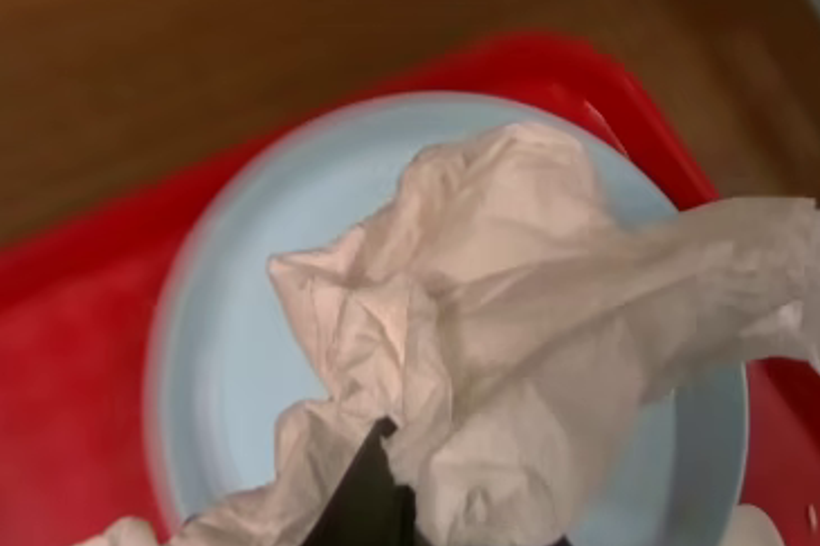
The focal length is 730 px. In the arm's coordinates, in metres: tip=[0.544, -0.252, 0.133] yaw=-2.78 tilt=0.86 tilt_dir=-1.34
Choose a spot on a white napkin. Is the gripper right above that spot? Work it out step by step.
White napkin: at (502, 317)
Going straight down, the gripper lands at: (373, 457)
Error right in the picture ≈ 0.007 m
Error up in the picture ≈ 0.015 m
Picture right, in the arm's axes = (cos(yaw), sin(yaw)) = (cos(-2.78), sin(-2.78)) = (-0.935, -0.354)
Picture up, in the arm's axes = (-sin(yaw), cos(yaw)) = (0.354, -0.935)
Move = error right · picture right + error up · picture up = 0.007 · (-0.935, -0.354) + 0.015 · (0.354, -0.935) = (-0.001, -0.017) m
New position = tip + move = (0.544, -0.252) + (-0.001, -0.017) = (0.543, -0.269) m
Length of the move = √((-0.001)² + (-0.017)²) = 0.017 m
Lined up (within 0.02 m)? 0.017 < 0.02, so yes
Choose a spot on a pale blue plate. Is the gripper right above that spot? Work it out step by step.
Pale blue plate: at (232, 374)
Going straight down, the gripper lands at: (373, 457)
Error right in the picture ≈ -0.043 m
Error up in the picture ≈ 0.023 m
Picture right, in the arm's axes = (cos(yaw), sin(yaw)) = (cos(-2.78), sin(-2.78)) = (-0.935, -0.354)
Picture up, in the arm's axes = (-sin(yaw), cos(yaw)) = (0.354, -0.935)
Move = error right · picture right + error up · picture up = -0.043 · (-0.935, -0.354) + 0.023 · (0.354, -0.935) = (0.048, -0.006) m
New position = tip + move = (0.544, -0.252) + (0.048, -0.006) = (0.592, -0.258) m
Length of the move = √(0.048² + (-0.006)²) = 0.048 m
Lined up (within 0.02 m)? 0.048 ≥ 0.02, so no
